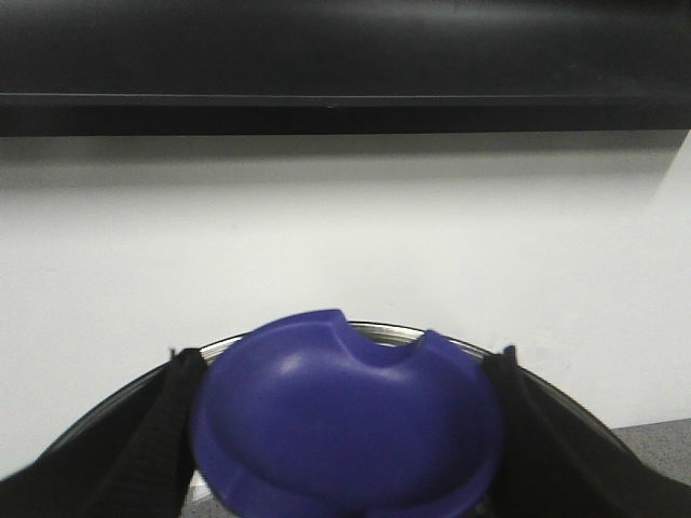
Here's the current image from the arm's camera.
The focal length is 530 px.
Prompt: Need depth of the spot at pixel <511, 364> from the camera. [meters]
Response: Around 0.099 m.

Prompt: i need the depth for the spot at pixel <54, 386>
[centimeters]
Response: Around 39.6 cm.

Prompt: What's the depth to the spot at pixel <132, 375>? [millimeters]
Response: Around 405 mm.

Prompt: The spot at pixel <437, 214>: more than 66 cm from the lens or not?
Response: No.

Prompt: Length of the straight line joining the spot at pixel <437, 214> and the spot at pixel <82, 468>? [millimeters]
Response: Around 367 mm.

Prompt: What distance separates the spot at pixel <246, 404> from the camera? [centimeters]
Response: Around 10.0 cm.

